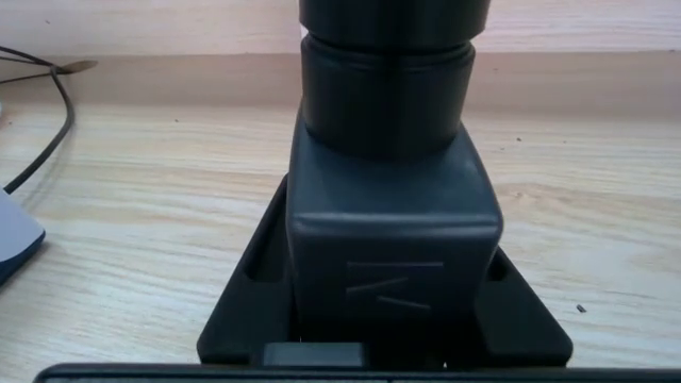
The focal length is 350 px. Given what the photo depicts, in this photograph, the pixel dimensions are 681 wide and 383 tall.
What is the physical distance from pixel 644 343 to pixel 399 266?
0.131 m

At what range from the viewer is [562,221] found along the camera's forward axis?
17.4 cm

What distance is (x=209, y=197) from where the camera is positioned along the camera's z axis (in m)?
0.214

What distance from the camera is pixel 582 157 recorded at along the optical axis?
8.22 inches

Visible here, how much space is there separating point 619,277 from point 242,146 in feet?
0.751

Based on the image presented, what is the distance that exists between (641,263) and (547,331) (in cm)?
12.7

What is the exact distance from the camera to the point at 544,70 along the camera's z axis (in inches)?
11.63

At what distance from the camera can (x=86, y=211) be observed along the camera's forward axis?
21.6cm

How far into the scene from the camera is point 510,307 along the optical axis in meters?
0.074

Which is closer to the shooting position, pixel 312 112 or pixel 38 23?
pixel 312 112

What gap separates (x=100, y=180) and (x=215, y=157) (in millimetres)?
80

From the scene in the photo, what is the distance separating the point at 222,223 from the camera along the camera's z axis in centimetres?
19.6

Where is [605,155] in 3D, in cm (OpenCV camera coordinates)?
(16.3, -2.2, 20.9)

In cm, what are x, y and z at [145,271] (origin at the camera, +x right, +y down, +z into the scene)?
(-9.6, 4.0, 17.5)

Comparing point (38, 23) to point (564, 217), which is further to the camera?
point (38, 23)

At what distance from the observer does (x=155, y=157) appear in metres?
0.254

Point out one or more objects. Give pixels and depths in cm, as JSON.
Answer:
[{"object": "bottle", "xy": [393, 222], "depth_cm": 5.8}]

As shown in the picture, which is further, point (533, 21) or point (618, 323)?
point (533, 21)
